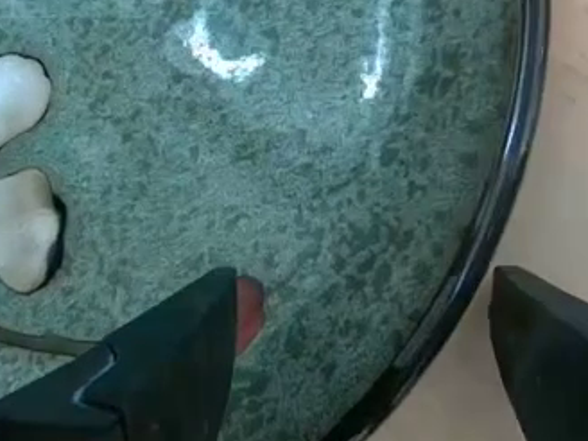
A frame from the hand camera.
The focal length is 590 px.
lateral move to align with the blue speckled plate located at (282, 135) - Left 2 centimeters.
